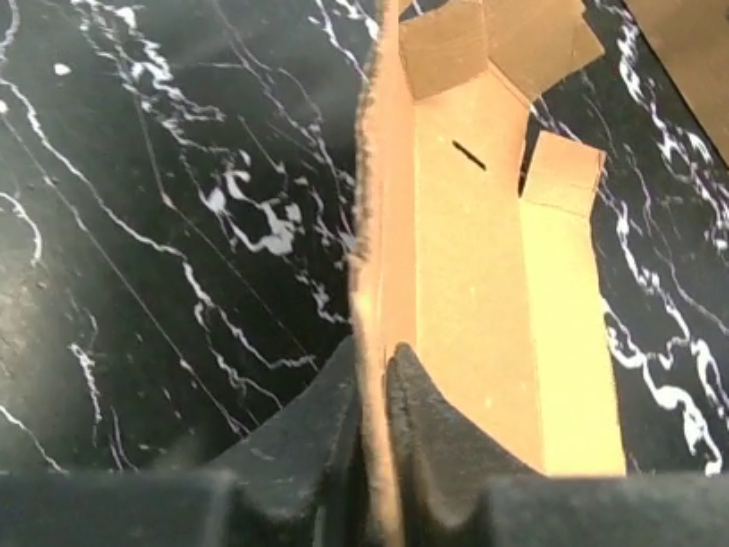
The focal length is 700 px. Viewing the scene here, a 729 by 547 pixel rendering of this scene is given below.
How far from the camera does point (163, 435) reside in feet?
0.828

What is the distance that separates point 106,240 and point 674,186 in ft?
1.178

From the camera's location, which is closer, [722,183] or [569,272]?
[569,272]

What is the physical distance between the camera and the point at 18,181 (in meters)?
0.245

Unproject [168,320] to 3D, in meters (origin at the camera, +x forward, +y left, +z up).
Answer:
(0.262, 0.072, -0.018)

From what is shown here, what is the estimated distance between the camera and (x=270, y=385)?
0.277 meters

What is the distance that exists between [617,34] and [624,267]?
0.531 feet

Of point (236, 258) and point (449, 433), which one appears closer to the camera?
point (449, 433)

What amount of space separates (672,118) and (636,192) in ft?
0.257

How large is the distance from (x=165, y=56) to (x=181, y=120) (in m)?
0.028

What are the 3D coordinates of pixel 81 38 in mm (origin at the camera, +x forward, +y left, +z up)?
(268, 108, 89)

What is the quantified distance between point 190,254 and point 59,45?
91 mm

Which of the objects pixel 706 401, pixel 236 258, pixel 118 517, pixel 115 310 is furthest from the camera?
pixel 706 401

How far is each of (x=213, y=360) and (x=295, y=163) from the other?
93 millimetres

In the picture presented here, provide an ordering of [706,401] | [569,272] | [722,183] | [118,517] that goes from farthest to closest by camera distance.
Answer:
[722,183] > [706,401] > [569,272] > [118,517]

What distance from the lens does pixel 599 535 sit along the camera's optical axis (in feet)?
0.126

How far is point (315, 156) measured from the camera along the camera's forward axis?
310 mm

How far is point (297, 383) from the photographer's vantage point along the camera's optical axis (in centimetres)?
11.4

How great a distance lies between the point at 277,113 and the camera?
306 mm

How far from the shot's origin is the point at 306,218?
0.302 meters

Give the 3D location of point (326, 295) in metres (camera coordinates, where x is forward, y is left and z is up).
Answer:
(0.299, 0.016, -0.009)

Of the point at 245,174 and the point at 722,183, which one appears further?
the point at 722,183

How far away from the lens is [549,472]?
0.255 ft
